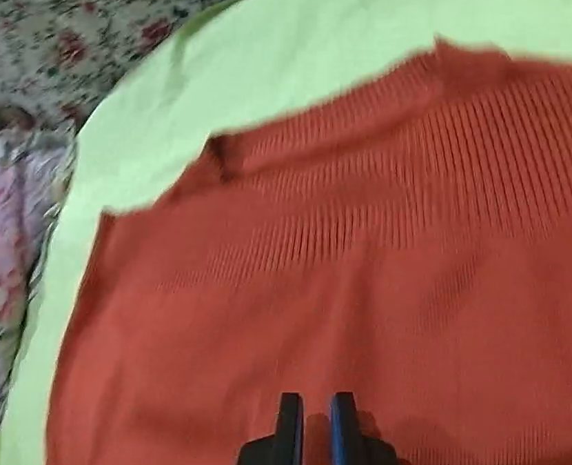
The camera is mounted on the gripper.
Can you see whether the point at (43,403) or the point at (524,179) is farther from the camera?
The point at (43,403)
Can you see whether the point at (568,245) or the point at (517,96) is farther from the camera?
The point at (517,96)
Can you see whether the point at (295,385) or the point at (52,285) is farther from the camera?
The point at (52,285)
